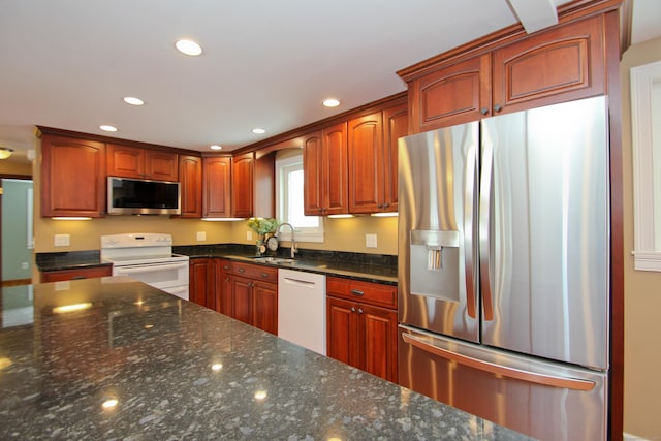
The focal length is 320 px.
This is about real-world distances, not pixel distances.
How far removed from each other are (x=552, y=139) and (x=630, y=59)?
3.33 ft

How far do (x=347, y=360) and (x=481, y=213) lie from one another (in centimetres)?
149

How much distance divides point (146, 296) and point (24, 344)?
54cm

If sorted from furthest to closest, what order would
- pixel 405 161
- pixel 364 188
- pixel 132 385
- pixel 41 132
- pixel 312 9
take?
1. pixel 41 132
2. pixel 364 188
3. pixel 405 161
4. pixel 312 9
5. pixel 132 385

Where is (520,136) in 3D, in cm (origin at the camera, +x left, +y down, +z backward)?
(-86, -38, -148)

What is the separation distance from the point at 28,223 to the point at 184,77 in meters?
6.84

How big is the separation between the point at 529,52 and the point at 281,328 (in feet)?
8.70

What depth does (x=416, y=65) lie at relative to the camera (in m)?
1.94

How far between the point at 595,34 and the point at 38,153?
4.53 meters

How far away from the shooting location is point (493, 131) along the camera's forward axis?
5.11 feet

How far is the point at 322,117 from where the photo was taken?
2.91 metres

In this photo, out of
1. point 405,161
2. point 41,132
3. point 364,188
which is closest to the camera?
point 405,161

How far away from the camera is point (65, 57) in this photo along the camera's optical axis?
185 cm

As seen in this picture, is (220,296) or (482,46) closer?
(482,46)

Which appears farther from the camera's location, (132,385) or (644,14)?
(644,14)

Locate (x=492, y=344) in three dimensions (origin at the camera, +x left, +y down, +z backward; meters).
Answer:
(-0.77, 0.59, -1.55)

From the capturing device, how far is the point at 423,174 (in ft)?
5.94

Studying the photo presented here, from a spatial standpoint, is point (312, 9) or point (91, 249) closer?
point (312, 9)

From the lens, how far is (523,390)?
58.1 inches

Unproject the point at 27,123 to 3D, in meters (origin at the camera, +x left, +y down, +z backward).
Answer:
(2.85, -0.91, -3.05)

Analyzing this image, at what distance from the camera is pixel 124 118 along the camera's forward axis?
291 cm

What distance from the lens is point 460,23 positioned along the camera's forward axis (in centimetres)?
156

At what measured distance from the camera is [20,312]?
1.12 meters
